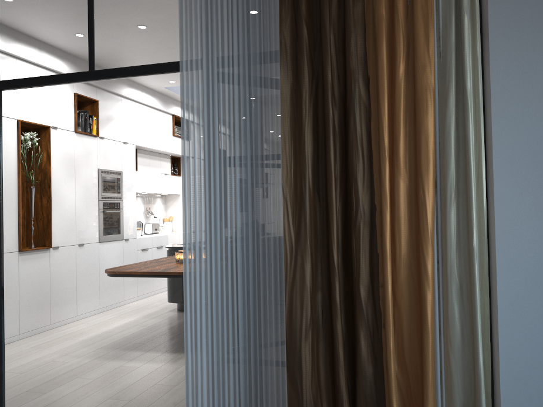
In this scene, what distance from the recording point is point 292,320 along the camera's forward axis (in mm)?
2142

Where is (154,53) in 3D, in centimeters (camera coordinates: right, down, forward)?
(-63, -81, 281)

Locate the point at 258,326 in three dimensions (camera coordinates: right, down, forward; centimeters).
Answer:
(-6, 55, 235)

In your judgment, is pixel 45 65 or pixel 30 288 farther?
pixel 30 288

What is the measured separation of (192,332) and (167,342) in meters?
3.15

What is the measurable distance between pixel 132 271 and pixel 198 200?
275 centimetres

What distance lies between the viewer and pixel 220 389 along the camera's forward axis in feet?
7.87

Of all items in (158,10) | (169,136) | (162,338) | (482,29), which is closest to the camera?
(482,29)

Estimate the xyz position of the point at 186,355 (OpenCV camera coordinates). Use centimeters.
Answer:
(-40, 72, 248)

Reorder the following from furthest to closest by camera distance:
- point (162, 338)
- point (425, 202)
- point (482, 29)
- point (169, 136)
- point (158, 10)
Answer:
point (169, 136) → point (162, 338) → point (158, 10) → point (482, 29) → point (425, 202)

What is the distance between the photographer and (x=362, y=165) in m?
2.18

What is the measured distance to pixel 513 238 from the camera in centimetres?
212

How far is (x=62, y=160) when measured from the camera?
20.9 feet

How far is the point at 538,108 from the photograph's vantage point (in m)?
2.09

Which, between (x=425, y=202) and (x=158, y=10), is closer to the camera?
(x=425, y=202)

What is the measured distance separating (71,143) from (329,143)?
17.1 ft

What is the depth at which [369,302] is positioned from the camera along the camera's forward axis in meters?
2.16

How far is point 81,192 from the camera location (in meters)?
6.71

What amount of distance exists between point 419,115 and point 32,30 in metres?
2.30

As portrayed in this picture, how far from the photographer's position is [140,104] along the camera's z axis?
26.8 feet

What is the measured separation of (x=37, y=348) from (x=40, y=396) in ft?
4.97

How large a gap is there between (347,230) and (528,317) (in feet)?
2.61
